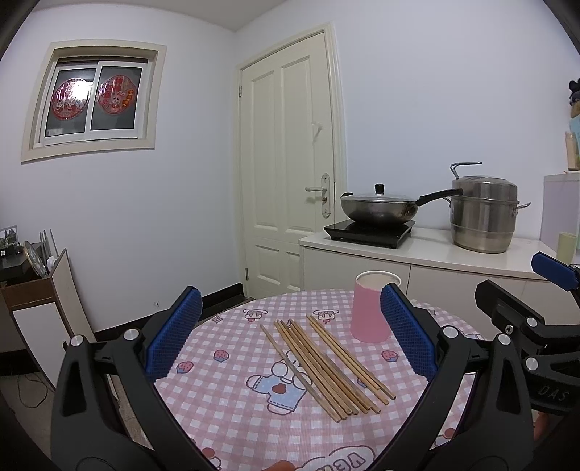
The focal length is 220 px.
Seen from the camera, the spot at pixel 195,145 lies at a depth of 1.5 m.
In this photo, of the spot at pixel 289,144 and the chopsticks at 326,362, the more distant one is the spot at pixel 289,144.
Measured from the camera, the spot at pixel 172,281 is 1.4 m away.
